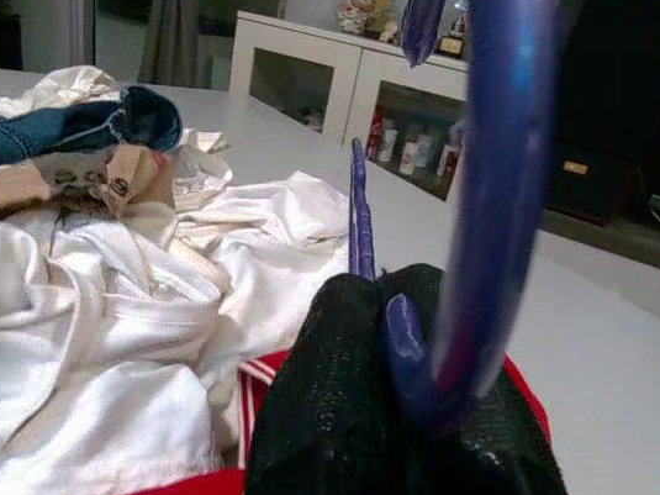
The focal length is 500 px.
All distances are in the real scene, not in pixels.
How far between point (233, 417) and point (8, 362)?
0.351 feet

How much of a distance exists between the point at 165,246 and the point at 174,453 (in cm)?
15.3

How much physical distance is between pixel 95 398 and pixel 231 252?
0.178m

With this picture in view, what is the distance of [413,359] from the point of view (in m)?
0.062

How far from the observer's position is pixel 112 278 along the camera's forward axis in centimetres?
26.7

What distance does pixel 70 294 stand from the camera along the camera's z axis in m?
0.235

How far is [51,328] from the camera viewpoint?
0.224 meters

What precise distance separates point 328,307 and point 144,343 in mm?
197

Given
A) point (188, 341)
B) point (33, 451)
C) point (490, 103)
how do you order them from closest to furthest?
point (490, 103), point (33, 451), point (188, 341)

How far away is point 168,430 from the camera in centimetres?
22.7

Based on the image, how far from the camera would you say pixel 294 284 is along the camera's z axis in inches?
14.94

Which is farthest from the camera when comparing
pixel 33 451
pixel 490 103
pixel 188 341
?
pixel 188 341

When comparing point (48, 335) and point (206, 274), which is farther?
point (206, 274)

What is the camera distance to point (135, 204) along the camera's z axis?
360 mm

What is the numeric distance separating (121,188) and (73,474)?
0.196 meters

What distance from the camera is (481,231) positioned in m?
0.061

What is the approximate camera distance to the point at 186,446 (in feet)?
0.746

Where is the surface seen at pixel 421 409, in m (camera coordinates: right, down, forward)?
(0.011, 0.019, 0.059)

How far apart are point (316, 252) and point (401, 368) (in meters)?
0.385

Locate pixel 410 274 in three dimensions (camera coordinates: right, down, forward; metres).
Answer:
(0.013, 0.004, 0.082)

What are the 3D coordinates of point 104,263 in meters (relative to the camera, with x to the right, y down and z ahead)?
(-0.120, 0.008, 0.266)

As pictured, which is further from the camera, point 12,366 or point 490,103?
point 12,366

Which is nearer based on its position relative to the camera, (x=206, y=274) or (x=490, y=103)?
(x=490, y=103)
